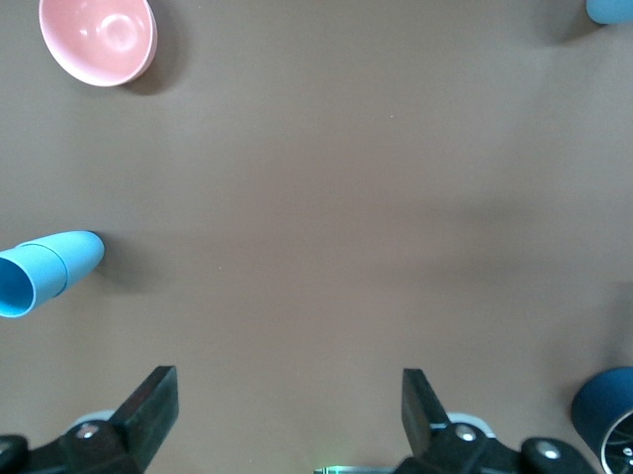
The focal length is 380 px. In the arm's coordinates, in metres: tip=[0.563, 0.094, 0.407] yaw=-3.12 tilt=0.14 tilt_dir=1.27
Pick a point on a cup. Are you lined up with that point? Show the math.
Cup: at (43, 267)
Spot straight below the gripper: (320, 211)
Error right in the picture ≈ -0.334 m
Error up in the picture ≈ -0.045 m
Picture right, in the arm's axes = (cos(yaw), sin(yaw)) = (cos(-3.12), sin(-3.12)) = (-1.000, -0.022)
Picture up, in the arm's axes = (-sin(yaw), cos(yaw)) = (0.022, -1.000)
Move = error right × picture right + error up × picture up = -0.334 × (-1.000, -0.022) + (-0.045) × (0.022, -1.000) = (0.333, 0.052) m
Target = tip + move = (0.563, 0.094) + (0.333, 0.052) = (0.896, 0.146) m
Distance to move = √(0.333² + 0.052²) = 0.337 m
Lined up (within 0.02 m)? 0.337 ≥ 0.02, so no
